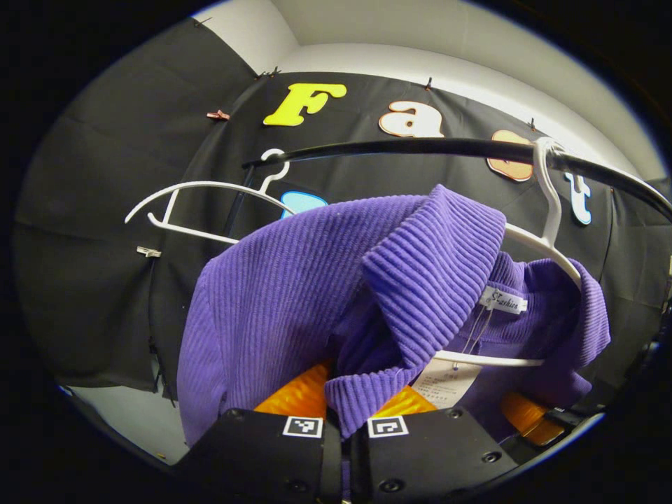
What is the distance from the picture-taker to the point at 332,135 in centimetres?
69.9

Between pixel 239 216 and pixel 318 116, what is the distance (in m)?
0.53

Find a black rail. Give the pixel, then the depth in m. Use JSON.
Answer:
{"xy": [429, 148], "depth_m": 0.157}

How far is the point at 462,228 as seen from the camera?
7.9 cm

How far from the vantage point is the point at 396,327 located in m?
0.07

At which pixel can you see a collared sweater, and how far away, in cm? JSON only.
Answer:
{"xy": [289, 294], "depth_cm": 10.4}

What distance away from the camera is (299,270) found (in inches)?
3.99

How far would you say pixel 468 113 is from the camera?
60.0 centimetres

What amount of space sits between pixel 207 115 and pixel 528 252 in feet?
4.58

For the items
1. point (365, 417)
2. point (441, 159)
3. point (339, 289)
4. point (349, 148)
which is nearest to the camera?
point (365, 417)

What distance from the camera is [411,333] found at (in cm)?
6.9

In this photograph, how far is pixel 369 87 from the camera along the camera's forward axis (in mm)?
695

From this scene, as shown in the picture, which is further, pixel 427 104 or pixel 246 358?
pixel 427 104

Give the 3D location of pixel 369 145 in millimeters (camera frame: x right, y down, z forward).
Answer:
(32, -121, 199)

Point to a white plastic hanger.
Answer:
(548, 238)

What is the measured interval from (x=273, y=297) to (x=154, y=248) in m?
0.99

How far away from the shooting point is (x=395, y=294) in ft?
0.24

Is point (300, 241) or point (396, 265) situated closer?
point (396, 265)

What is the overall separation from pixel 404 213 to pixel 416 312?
44 mm

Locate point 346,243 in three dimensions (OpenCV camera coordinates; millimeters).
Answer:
(4, -4, 94)
